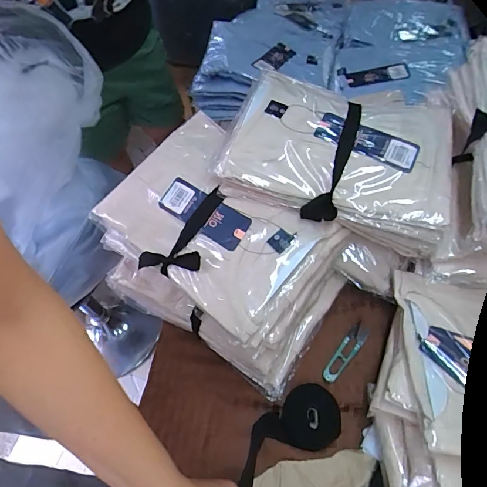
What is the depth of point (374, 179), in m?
0.465
